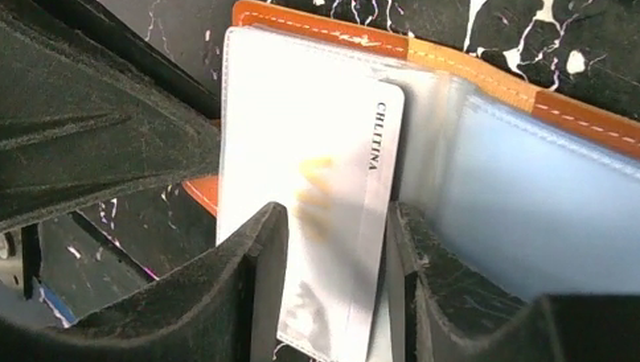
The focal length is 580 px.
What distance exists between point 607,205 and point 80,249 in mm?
268

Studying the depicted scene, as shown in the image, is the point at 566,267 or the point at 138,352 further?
the point at 566,267

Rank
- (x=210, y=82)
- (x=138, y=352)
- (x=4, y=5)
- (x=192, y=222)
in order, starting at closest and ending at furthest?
(x=138, y=352) → (x=4, y=5) → (x=210, y=82) → (x=192, y=222)

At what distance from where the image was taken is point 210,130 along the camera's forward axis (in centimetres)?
16.8

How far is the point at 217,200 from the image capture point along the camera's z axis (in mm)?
186

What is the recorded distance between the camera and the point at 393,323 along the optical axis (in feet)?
0.428

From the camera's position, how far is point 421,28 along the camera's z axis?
138 mm

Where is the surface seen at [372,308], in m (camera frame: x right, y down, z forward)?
(0.015, 0.034, 0.157)

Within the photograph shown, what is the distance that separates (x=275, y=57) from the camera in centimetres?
15.4

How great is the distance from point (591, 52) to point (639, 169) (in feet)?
0.100

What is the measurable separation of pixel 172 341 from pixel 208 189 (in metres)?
0.130

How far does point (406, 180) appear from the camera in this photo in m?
0.140

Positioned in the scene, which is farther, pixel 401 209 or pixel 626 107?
pixel 401 209

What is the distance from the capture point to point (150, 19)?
8.27 inches

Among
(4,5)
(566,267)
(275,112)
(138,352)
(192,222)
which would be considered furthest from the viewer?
(192,222)

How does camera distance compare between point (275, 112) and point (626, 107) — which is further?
point (275, 112)

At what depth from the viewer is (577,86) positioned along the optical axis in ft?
0.383

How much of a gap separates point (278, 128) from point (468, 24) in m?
0.059

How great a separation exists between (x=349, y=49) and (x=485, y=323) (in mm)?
90

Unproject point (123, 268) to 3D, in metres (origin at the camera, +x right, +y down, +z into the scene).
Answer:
(-0.090, 0.040, 0.275)

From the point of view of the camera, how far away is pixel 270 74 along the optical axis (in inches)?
6.18

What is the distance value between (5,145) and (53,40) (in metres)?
0.029

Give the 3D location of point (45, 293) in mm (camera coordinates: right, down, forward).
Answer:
(-155, 64, 340)
